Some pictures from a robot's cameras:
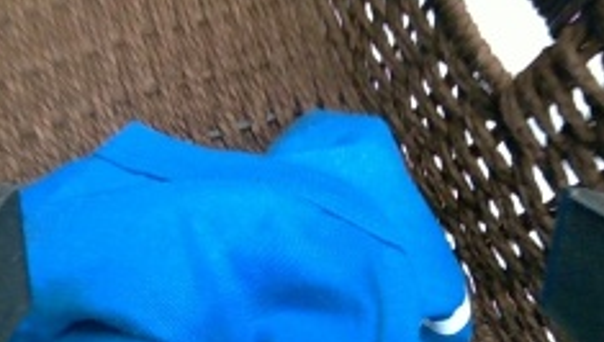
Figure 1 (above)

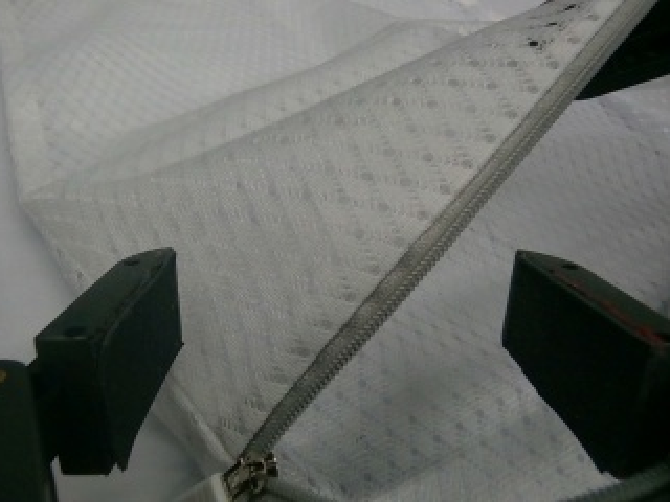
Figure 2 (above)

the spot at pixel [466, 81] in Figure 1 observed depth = 0.178 m
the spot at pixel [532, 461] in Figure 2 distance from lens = 0.114 m
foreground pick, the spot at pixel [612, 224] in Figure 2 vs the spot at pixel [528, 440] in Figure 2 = The spot at pixel [528, 440] in Figure 2
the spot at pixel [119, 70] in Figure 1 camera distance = 0.216 m
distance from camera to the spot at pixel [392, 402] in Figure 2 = 0.118 m
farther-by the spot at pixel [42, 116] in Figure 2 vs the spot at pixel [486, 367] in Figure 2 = 0.041 m
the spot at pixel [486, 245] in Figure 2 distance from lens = 0.161 m
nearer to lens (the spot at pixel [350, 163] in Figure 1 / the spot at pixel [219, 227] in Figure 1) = The spot at pixel [219, 227] in Figure 1
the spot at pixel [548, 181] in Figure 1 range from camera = 0.162 m
